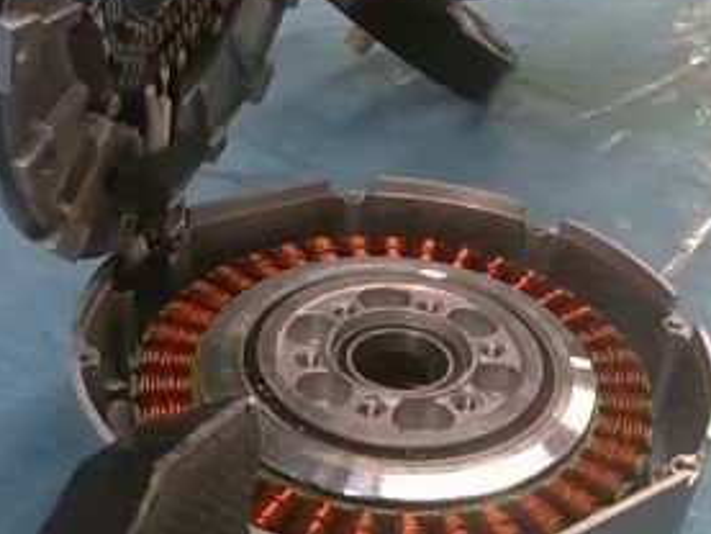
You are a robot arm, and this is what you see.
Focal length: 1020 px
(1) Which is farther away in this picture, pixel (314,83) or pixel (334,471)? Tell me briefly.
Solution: That would be pixel (314,83).
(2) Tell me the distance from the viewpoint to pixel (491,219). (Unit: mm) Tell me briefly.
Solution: 182 mm, roughly.
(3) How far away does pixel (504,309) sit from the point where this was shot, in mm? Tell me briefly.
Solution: That's 164 mm.
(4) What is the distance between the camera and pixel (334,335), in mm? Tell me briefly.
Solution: Depth: 156 mm.
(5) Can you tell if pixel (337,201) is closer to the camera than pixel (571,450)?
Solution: no
